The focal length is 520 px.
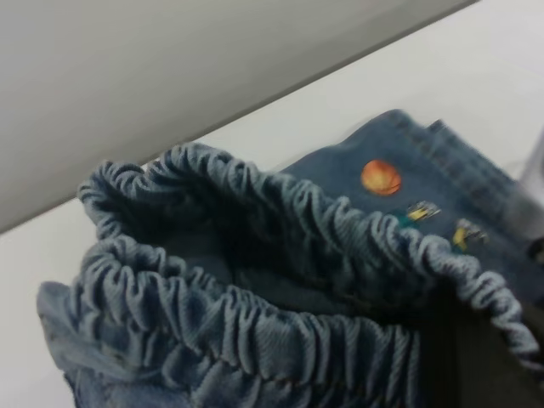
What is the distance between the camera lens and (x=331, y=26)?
1.532ft

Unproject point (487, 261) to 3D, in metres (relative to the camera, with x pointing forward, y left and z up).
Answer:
(0.342, -0.137, -0.033)

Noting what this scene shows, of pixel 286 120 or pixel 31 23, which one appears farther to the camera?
pixel 286 120

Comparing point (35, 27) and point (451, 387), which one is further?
point (35, 27)

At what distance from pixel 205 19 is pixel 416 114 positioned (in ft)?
0.584

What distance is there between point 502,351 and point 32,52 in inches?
13.19

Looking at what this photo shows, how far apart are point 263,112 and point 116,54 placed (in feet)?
0.386

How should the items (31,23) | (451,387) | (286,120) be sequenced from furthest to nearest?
(286,120) → (31,23) → (451,387)

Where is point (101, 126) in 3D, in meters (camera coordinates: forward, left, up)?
(0.417, 0.140, 0.067)

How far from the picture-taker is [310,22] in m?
0.450

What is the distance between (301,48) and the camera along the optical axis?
0.467 meters

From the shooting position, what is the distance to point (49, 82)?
36.2cm

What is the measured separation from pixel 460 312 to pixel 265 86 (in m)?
0.393

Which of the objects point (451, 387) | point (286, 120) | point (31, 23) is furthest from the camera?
point (286, 120)

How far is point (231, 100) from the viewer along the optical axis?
46.8 cm

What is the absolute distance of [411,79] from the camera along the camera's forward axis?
430 mm

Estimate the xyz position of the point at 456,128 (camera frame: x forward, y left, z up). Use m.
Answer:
(0.407, -0.138, 0.064)

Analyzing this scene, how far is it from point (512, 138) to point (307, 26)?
0.631 feet

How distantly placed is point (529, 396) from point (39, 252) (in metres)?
0.352

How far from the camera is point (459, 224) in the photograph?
358 millimetres

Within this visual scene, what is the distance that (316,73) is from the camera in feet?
1.610

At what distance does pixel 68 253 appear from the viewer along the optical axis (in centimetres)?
36.7
